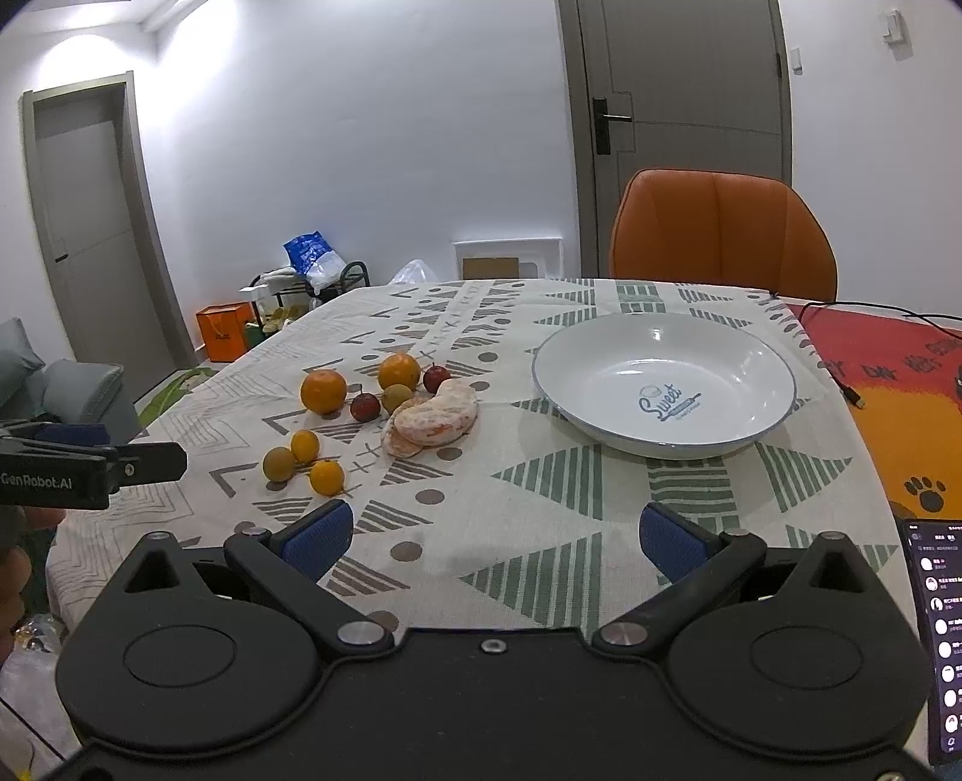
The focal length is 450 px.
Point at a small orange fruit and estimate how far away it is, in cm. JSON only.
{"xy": [322, 388], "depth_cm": 37.2}
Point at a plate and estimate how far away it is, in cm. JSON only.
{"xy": [659, 386], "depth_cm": 35.6}
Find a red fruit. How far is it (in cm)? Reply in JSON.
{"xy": [436, 375], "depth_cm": 39.2}
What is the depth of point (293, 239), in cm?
183.3
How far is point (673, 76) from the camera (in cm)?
127.3
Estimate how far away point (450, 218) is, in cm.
181.1
